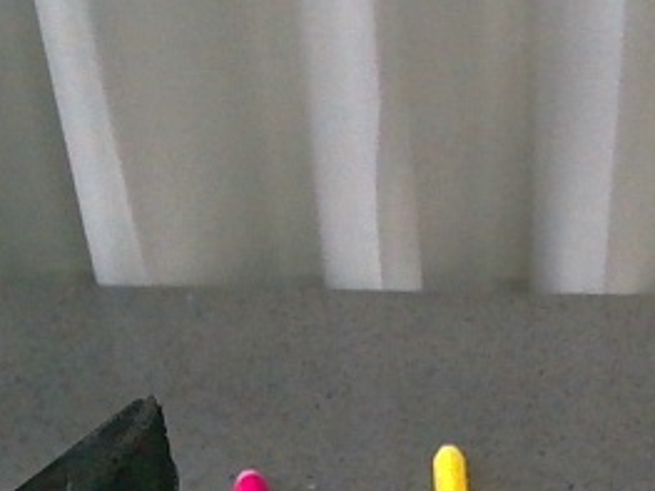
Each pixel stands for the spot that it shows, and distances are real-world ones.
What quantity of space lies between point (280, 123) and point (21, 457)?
0.822 feet

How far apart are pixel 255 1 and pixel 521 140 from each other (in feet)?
0.607

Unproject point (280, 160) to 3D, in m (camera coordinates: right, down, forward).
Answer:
(-0.030, -0.056, 0.670)

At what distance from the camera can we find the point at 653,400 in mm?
533

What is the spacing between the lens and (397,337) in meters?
0.607

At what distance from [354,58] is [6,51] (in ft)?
0.789

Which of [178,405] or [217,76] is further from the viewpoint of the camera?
[217,76]

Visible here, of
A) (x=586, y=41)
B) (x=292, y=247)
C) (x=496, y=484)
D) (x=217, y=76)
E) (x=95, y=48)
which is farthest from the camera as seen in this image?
(x=292, y=247)

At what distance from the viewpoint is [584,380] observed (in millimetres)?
554

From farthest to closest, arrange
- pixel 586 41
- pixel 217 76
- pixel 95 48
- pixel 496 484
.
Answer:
pixel 217 76 > pixel 95 48 > pixel 586 41 > pixel 496 484

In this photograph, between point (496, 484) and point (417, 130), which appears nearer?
point (496, 484)

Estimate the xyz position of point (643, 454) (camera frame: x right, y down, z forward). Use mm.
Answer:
(163, 109, 498)

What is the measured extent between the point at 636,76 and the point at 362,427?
0.818ft

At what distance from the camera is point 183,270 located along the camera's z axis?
0.689 meters

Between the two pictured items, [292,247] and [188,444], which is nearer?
[188,444]

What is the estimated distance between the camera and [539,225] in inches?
25.07

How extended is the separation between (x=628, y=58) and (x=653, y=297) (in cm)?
16.4

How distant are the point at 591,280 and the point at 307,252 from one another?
197mm

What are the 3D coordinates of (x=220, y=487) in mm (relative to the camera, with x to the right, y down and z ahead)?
(-52, 121, 514)

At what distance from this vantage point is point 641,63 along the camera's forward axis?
54.4 centimetres

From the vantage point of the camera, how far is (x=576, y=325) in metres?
0.598

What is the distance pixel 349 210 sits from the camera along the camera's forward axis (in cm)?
63.7

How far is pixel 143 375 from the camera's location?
600mm
